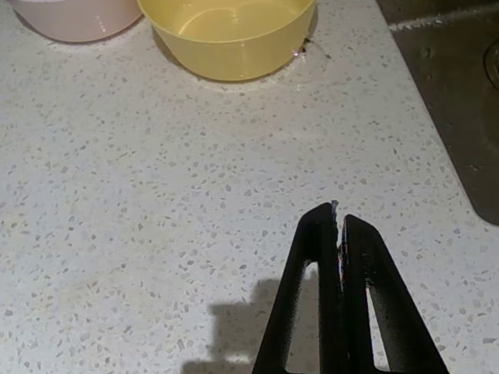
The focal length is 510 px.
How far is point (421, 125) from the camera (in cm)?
33.0
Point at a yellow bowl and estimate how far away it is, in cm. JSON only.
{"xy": [226, 7], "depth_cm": 37.7}
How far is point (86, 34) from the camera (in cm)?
35.9
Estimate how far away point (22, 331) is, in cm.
28.4
